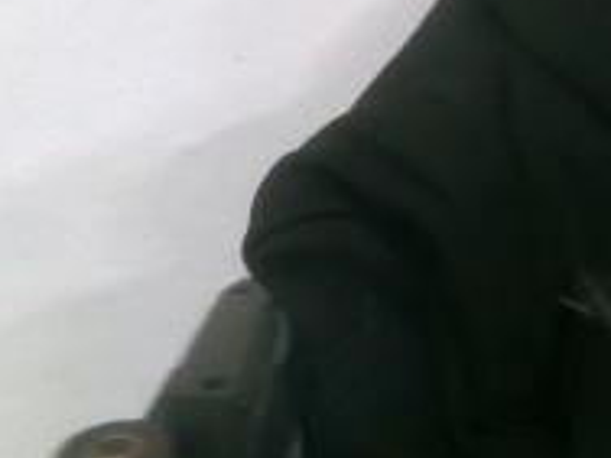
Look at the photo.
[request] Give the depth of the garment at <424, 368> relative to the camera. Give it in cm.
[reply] 8.9 cm or so.
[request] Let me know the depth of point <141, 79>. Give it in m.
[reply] About 0.126 m from the camera.
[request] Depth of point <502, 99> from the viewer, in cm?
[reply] Maybe 10.4 cm.
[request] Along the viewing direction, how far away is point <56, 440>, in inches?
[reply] 4.1 in.
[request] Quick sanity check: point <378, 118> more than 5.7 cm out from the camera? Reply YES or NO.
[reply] YES
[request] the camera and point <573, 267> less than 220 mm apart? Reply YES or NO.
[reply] YES
